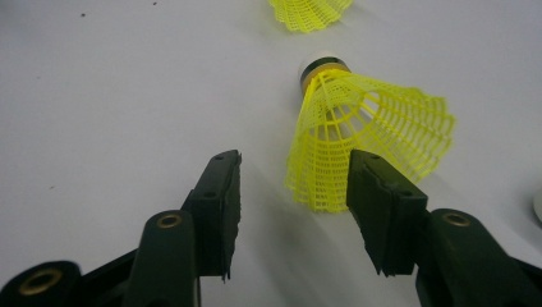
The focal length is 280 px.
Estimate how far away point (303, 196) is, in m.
0.13
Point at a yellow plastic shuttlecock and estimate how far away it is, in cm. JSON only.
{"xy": [307, 15], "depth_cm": 19.1}
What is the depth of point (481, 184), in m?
0.14
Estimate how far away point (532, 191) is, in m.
0.14
